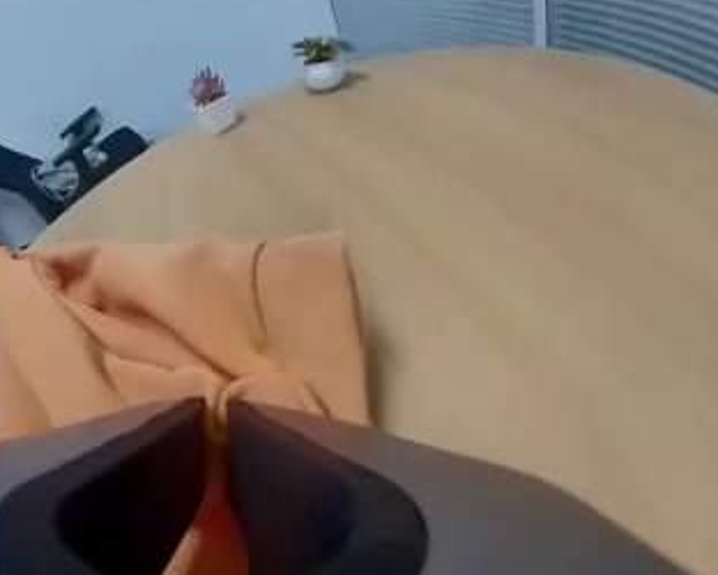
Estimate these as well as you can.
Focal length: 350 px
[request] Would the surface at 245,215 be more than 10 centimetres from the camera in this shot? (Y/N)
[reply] Y.
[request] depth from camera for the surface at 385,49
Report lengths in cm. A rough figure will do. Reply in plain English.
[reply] The range from the camera to the surface at 385,49 is 123 centimetres.
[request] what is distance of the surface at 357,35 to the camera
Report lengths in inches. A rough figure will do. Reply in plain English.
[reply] From where the picture was taken, the surface at 357,35 is about 52 inches away.
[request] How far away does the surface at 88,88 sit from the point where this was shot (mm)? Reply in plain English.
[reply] The surface at 88,88 has a depth from the camera of 1157 millimetres.
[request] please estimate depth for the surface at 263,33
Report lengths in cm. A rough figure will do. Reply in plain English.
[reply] The distance between the lens and the surface at 263,33 is 134 centimetres.
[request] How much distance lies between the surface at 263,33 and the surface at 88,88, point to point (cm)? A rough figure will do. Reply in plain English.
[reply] Going straight from the surface at 263,33 to the surface at 88,88 covers 93 centimetres.
